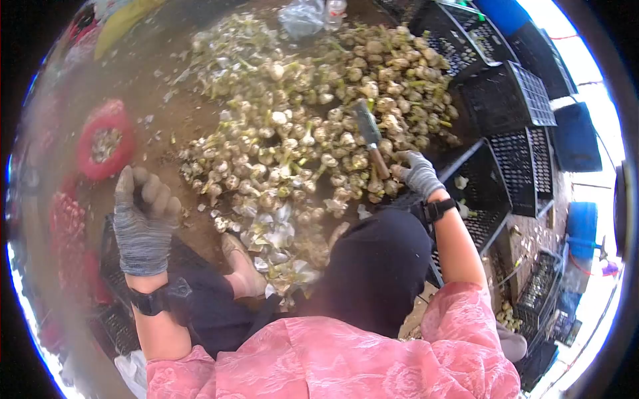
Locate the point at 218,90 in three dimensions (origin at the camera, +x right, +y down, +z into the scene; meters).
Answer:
(-0.339, -0.407, 0.546)

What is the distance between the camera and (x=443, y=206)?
322mm

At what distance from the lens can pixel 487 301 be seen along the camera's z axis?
0.736 feet

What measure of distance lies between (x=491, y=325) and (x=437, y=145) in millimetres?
671

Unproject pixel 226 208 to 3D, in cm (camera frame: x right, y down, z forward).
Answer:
(-29.2, -0.5, 61.1)

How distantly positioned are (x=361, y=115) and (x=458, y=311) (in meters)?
0.517

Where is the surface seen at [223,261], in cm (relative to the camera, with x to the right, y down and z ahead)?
(-31.5, 16.9, 61.5)

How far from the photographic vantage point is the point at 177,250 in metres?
0.553

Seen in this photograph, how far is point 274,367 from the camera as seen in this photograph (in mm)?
193

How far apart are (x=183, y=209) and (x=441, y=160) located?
942mm

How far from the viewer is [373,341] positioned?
0.223m

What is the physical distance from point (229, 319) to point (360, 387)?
0.294 meters

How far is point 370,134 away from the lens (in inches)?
21.31

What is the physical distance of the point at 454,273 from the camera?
0.285 m

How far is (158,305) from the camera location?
0.176 meters

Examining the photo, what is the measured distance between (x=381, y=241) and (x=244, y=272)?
1.365ft

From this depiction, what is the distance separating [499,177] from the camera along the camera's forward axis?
502 mm
